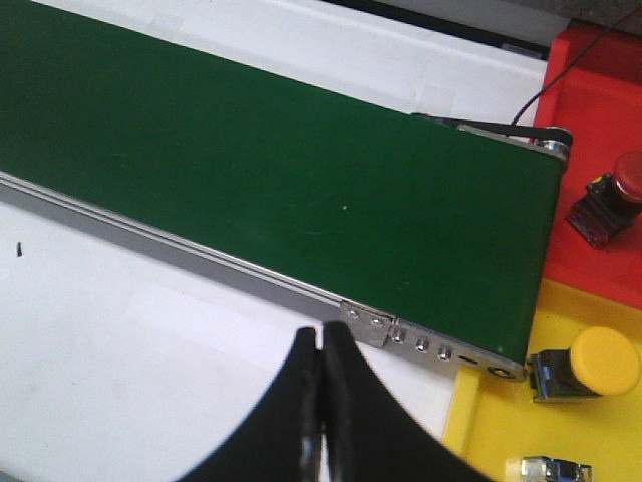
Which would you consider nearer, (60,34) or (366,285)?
(366,285)

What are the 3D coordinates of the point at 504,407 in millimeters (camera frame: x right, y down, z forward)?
(121, 119, 334)

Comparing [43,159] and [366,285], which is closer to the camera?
[366,285]

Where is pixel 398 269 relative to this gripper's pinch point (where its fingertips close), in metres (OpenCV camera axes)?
(0.046, -0.007, 0.190)

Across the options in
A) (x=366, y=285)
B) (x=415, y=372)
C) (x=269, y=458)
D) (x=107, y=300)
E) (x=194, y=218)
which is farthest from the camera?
(x=107, y=300)

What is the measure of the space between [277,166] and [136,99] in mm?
122

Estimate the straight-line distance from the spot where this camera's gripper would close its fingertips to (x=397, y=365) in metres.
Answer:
0.25

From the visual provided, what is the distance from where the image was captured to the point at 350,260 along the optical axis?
1.017 feet

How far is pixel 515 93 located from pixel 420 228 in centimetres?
21.3

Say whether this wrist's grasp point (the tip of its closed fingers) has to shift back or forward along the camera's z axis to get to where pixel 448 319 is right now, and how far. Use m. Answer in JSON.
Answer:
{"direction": "forward", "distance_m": 0.175}

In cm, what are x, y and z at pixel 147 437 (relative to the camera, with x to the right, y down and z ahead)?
(-11.9, 13.9, 33.3)

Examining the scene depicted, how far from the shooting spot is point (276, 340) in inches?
14.23

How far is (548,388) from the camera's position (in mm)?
311

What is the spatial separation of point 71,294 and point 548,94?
415mm

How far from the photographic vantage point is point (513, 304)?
29.6 cm

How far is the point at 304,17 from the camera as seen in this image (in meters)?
0.50

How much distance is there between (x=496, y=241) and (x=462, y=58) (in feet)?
0.76

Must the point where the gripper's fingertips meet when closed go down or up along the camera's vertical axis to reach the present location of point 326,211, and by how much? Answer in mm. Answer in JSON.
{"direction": "up", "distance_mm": 45}

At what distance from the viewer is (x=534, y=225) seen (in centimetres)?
31.9

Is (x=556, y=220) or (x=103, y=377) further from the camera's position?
(x=556, y=220)

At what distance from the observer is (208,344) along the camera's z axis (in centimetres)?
36.0

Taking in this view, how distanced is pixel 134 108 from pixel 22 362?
0.20 meters

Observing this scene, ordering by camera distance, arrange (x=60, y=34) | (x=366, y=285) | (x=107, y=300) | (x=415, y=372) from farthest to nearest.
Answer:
(x=60, y=34) → (x=107, y=300) → (x=415, y=372) → (x=366, y=285)

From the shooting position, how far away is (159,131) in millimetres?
355

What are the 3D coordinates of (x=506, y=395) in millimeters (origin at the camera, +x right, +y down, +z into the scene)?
(124, 112, 338)

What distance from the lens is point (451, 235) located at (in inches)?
12.47

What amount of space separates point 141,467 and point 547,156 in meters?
0.34
